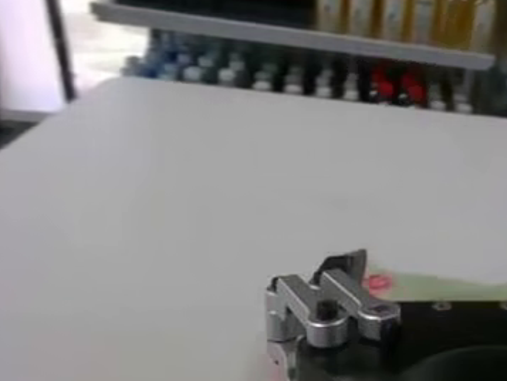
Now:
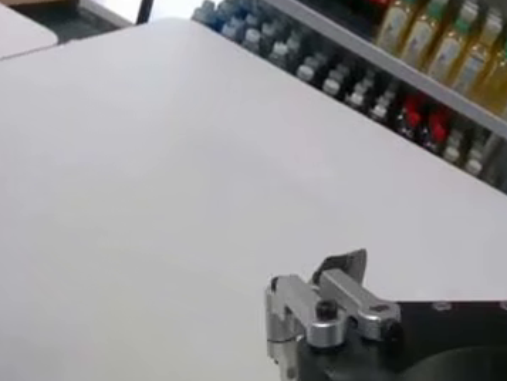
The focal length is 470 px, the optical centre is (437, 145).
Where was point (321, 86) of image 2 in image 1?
[281, 91]
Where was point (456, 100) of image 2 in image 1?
[421, 52]
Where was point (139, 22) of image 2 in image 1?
[67, 103]
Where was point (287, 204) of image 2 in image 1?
[319, 222]
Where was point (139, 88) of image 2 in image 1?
[109, 171]
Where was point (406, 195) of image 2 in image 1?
[428, 163]
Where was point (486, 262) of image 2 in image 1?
out of view
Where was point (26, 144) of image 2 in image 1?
[16, 282]
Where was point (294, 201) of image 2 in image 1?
[325, 216]
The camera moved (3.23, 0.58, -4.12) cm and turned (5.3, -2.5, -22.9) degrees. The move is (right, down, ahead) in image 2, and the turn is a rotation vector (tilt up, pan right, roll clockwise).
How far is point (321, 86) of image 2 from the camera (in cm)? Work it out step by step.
Match in image 1: (281, 91)
Lens distortion: small
Corrected for the turn = (281, 91) rotated by (-5.3, 2.5, 22.9) degrees = (329, 83)
Shift in x = 329 - 321 = 8 px, too small to triangulate
Depth: about 125.3 cm
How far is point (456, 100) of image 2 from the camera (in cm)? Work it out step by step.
Match in image 1: (421, 52)
Lens distortion: small
Corrected for the turn = (421, 52) rotated by (-5.3, 2.5, 22.9) degrees = (470, 100)
Shift in x = 470 - 456 = 14 px
Pixels from centre = 470 - 437 = 33 px
Depth = (focal length * move right - pixels from centre * move ahead) / shift = (470 * 3.23 - 33 * (-4.12)) / 14 = (1518.1 - (-135.96)) / 14 = 1654.06 / 14 = 118.1 cm
